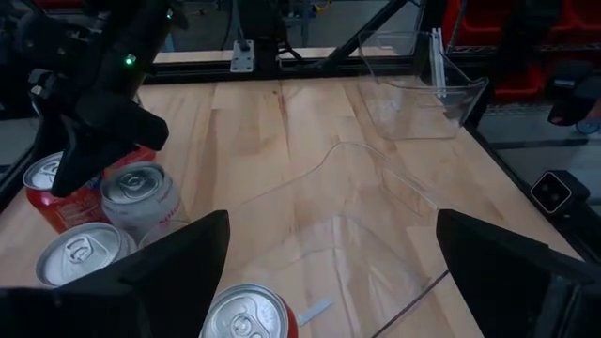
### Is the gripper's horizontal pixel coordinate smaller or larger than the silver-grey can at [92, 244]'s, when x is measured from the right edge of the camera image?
smaller

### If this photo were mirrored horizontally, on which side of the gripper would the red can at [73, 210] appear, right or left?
right

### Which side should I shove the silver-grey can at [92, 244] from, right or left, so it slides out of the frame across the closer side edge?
right

